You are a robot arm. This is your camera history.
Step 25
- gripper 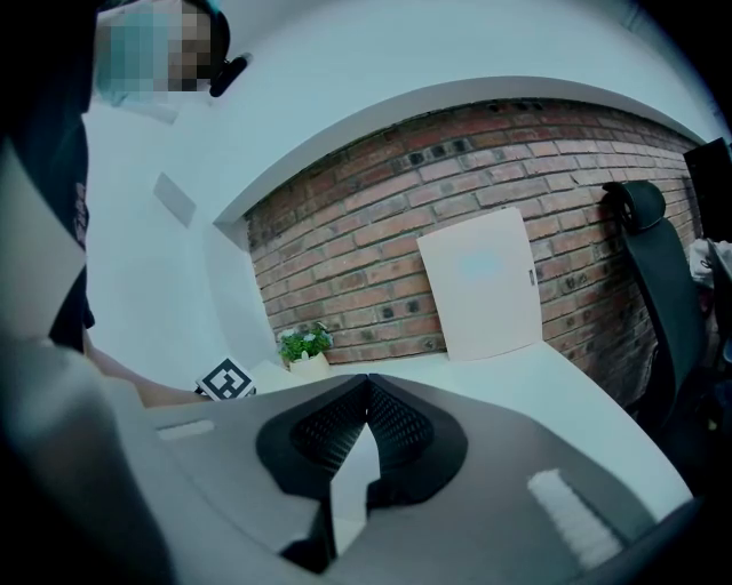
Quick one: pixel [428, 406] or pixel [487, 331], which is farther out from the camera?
pixel [487, 331]
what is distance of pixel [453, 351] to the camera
~392 mm
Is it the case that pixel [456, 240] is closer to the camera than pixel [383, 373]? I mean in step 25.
yes
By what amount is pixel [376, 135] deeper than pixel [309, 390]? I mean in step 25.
~351 mm
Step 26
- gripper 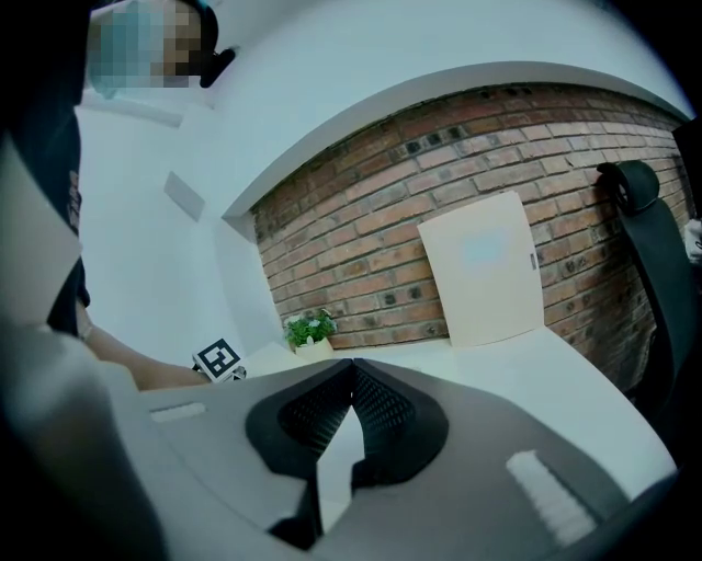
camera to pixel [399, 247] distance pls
~457 mm
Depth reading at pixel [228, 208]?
~540 mm
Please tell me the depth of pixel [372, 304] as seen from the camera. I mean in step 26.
~513 mm
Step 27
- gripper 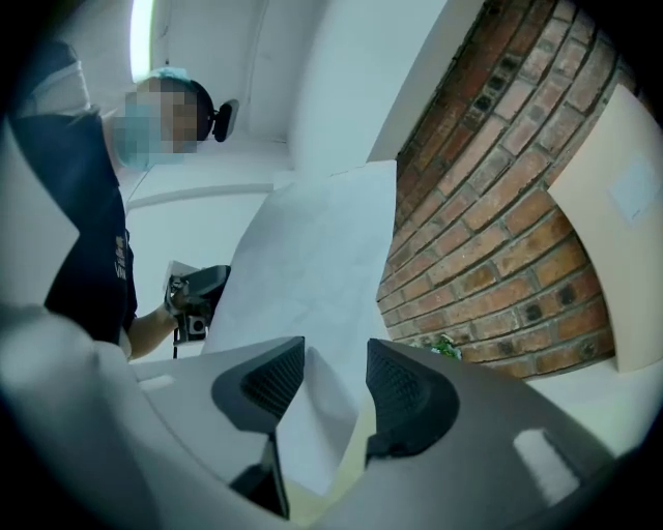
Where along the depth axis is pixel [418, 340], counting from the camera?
~464 mm
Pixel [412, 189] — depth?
~428 mm
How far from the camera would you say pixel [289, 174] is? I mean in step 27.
~1058 mm
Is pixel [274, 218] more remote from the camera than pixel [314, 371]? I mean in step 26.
yes
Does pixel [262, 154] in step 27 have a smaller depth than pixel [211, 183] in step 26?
no
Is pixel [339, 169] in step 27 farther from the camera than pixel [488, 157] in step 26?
yes
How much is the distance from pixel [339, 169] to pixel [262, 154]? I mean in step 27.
~1171 mm
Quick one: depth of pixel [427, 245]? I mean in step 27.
~416 mm
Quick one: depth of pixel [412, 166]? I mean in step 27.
~407 mm
